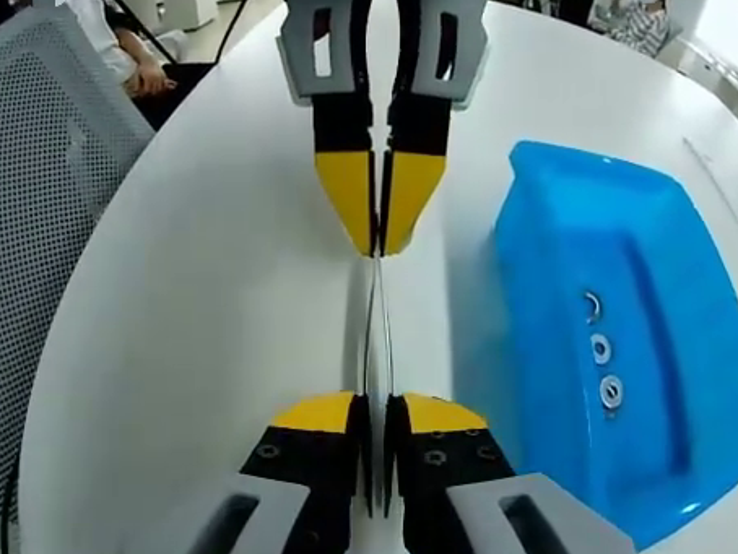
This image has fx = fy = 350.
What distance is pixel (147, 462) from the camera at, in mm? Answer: 106 mm.
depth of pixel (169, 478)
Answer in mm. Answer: 104 mm.
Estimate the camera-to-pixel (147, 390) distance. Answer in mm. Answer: 122 mm.
